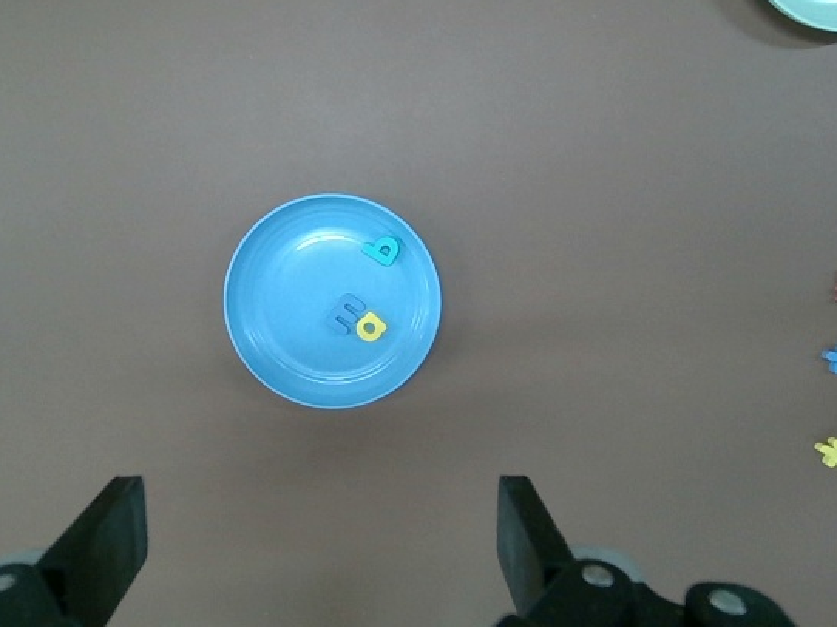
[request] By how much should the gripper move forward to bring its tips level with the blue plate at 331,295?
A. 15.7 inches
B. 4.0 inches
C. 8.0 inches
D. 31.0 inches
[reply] A. 15.7 inches
